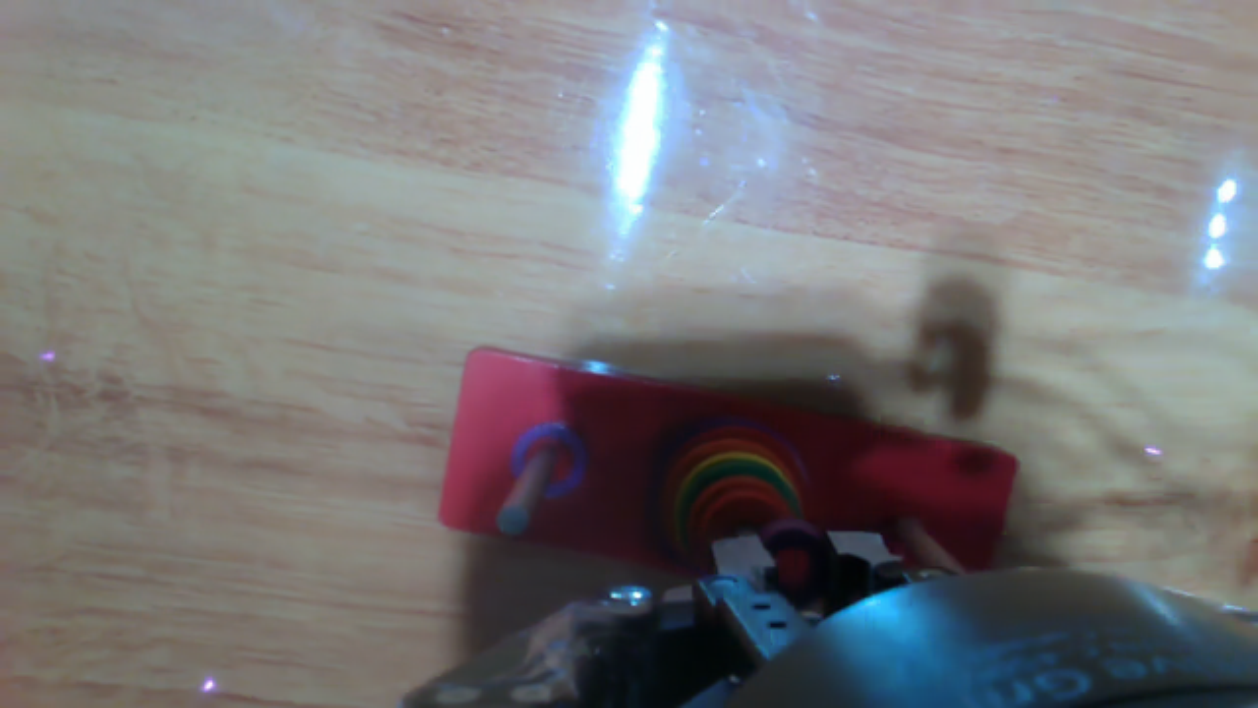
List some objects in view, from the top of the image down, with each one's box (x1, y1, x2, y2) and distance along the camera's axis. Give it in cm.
1. red peg board: [440, 350, 1018, 570]; 29.3 cm
2. green ring: [674, 460, 802, 549]; 25.4 cm

